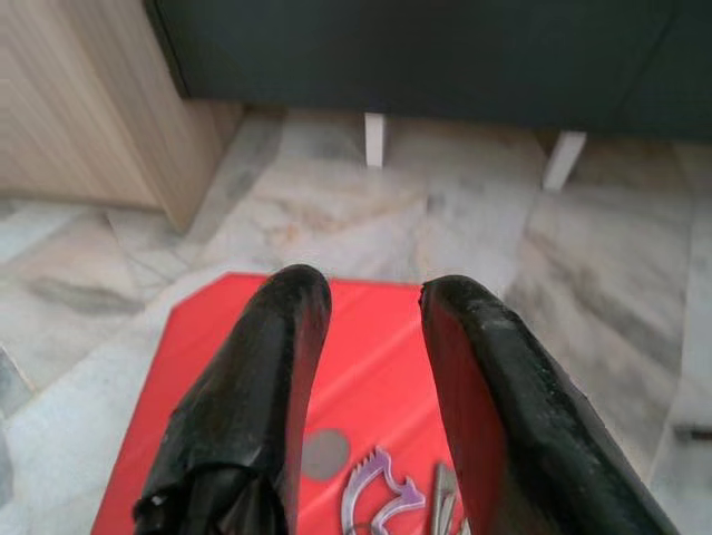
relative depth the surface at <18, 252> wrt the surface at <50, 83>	270 millimeters
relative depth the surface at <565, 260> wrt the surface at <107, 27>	250 millimeters
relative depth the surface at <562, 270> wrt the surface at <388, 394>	586 millimeters
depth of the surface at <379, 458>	274 millimeters
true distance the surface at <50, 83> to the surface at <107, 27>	119 millimeters
